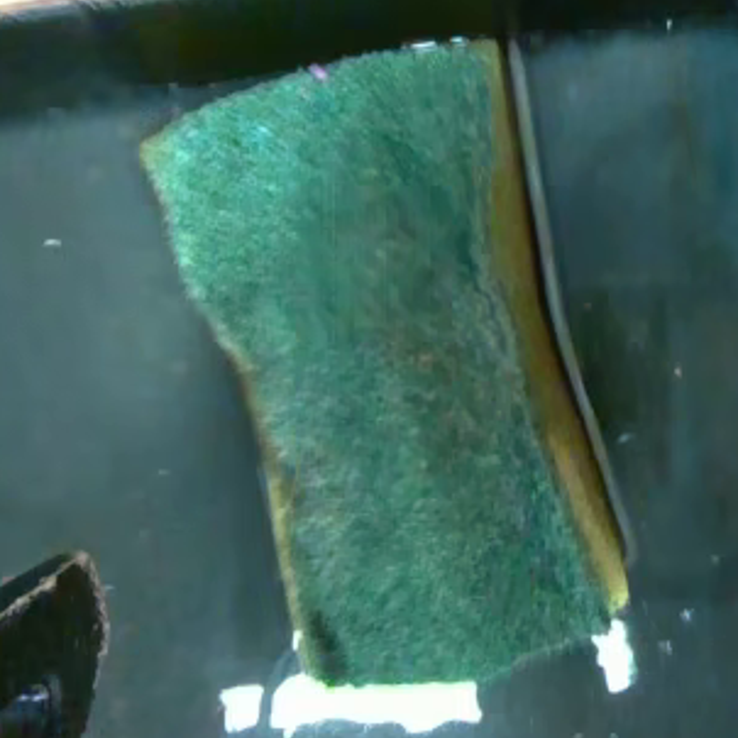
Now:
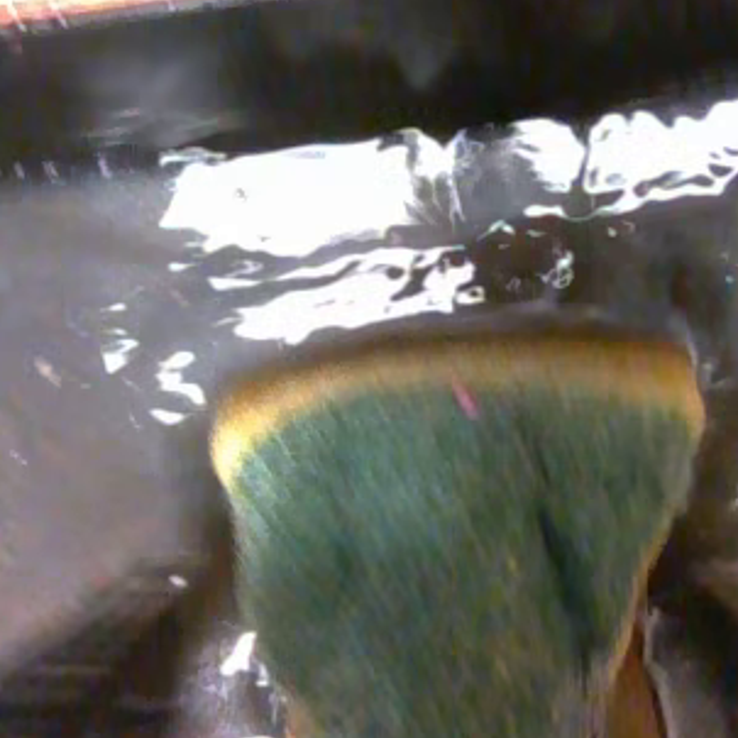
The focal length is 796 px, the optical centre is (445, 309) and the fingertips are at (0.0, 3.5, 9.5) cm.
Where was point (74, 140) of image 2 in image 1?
[67, 84]
